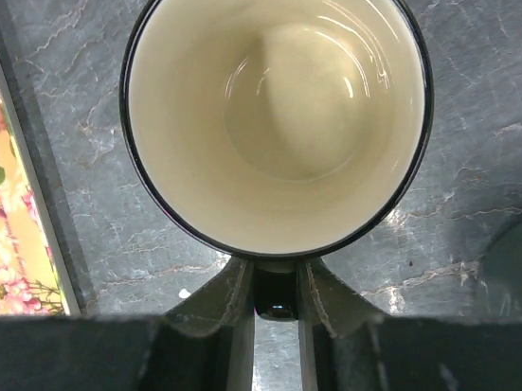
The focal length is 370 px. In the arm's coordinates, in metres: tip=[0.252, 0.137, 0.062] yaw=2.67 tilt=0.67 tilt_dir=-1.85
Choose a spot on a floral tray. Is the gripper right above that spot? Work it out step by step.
Floral tray: at (24, 275)
Going straight down, the gripper lands at: (277, 247)
Gap right in the picture ≈ -0.167 m
Gap up in the picture ≈ -0.044 m
Picture right, in the arm's axes = (cos(yaw), sin(yaw)) = (cos(2.67), sin(2.67)) = (-0.891, 0.454)
Picture up, in the arm's axes = (-sin(yaw), cos(yaw)) = (-0.454, -0.891)
Move = gap right × picture right + gap up × picture up = -0.167 × (-0.891, 0.454) + (-0.044) × (-0.454, -0.891) = (0.169, -0.037) m
Goal = tip + move = (0.252, 0.137) + (0.169, -0.037) = (0.421, 0.100) m
Distance to move = √(0.169² + (-0.037)²) = 0.173 m
Lined up (within 0.02 m)? 0.173 ≥ 0.02, so no
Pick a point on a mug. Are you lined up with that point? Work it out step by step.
Mug: at (277, 90)
Going straight down, the gripper lands at: (277, 247)
Gap right in the picture ≈ -0.005 m
Gap up in the picture ≈ 0.063 m
Picture right, in the arm's axes = (cos(yaw), sin(yaw)) = (cos(2.67), sin(2.67)) = (-0.891, 0.454)
Picture up, in the arm's axes = (-sin(yaw), cos(yaw)) = (-0.454, -0.891)
Move = gap right × picture right + gap up × picture up = -0.005 × (-0.891, 0.454) + 0.063 × (-0.454, -0.891) = (-0.024, -0.058) m
Goal = tip + move = (0.252, 0.137) + (-0.024, -0.058) = (0.228, 0.079) m
Distance to move = √((-0.024)² + (-0.058)²) = 0.063 m
Lined up (within 0.02 m)? 0.063 ≥ 0.02, so no
